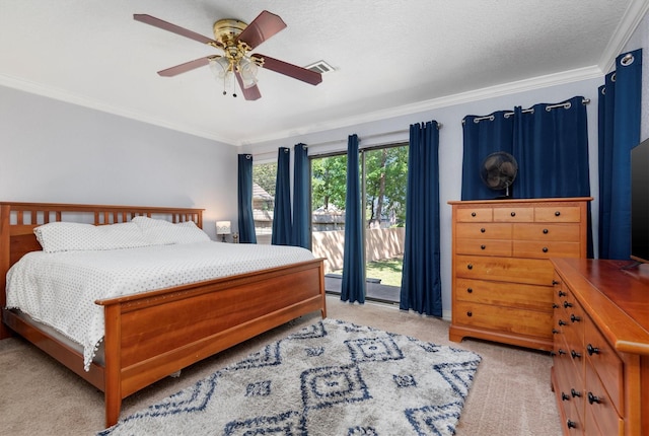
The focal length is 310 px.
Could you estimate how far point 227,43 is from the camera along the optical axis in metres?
2.09

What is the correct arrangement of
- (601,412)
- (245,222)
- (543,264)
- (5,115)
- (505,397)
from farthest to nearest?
(245,222) > (5,115) > (543,264) > (505,397) > (601,412)

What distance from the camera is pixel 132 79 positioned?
302cm

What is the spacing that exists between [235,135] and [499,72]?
3.79m

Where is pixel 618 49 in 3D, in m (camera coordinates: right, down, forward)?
(2.24, -1.29, 2.36)

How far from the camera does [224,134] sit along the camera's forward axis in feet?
16.5

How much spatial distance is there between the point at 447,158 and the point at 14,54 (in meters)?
4.13

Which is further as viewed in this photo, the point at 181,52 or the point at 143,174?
the point at 143,174

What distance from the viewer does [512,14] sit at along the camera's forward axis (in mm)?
2066

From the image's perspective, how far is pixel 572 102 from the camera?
282 cm

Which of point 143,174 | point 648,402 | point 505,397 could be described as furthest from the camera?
point 143,174

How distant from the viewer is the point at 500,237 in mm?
2611

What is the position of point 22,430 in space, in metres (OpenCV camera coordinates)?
(-1.60, 1.13, 1.64)

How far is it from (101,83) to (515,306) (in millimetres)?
4383

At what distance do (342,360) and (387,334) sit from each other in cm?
72

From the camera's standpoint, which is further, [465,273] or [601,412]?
[465,273]

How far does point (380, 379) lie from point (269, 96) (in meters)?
2.97

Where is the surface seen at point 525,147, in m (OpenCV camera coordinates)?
(1.95, -0.68, 3.00)

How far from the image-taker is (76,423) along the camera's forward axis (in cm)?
170

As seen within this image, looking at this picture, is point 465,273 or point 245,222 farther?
point 245,222

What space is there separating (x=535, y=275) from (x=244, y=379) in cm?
235

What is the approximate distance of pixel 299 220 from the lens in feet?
15.1

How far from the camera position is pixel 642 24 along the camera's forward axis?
6.60 ft
